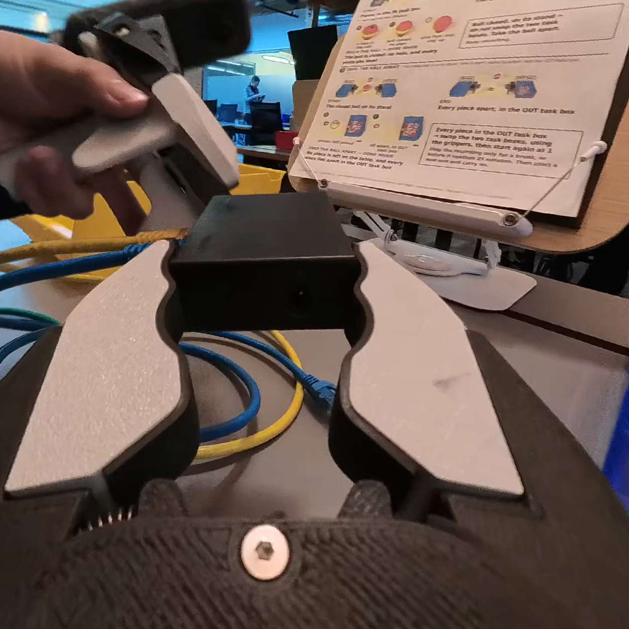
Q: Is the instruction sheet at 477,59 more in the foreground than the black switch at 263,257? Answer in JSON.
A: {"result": false}
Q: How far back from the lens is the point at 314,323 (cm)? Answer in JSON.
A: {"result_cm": 12.2}
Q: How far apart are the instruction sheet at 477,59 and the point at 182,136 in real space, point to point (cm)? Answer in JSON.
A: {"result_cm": 38.2}
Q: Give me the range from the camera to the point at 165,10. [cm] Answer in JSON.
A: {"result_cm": 21.0}
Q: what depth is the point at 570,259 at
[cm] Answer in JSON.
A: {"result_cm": 174.9}
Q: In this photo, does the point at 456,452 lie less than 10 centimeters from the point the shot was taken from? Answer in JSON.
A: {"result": true}
